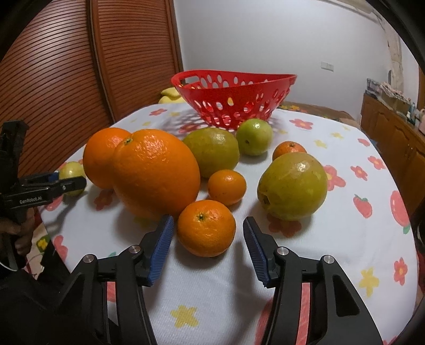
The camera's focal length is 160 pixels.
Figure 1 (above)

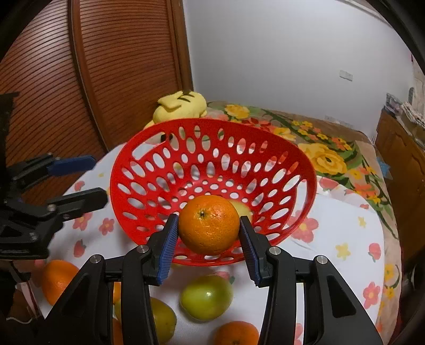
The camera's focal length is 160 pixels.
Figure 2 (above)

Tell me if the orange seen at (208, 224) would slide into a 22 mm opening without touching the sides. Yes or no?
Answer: no
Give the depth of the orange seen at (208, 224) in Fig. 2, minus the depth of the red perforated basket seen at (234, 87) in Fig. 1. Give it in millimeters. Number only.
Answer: -95
